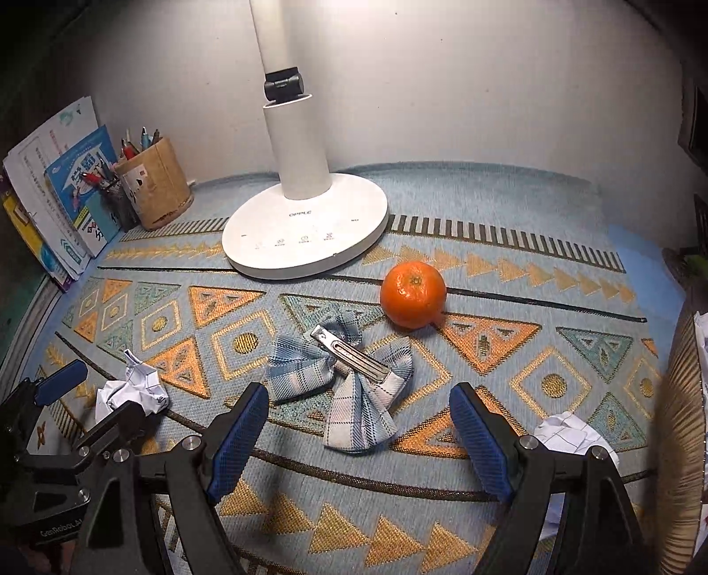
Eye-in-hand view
Straight-line distance, the surface at 548,396 to the surface at 486,518?

Approximately 7.9 cm.

Depth order question: does the surface at 506,405 come after the surface at 559,446 going away from the camera? Answer yes or no.

Yes.

Tell me the distance from the viewpoint to the surface at 332,503.

Approximately 11.1 cm.

Is the surface at 486,518 farther from the camera than the surface at 548,396, or is it the other way around?

The surface at 548,396.

Which is nearest the camera out of the surface at 163,505 and the surface at 272,120?

The surface at 163,505.

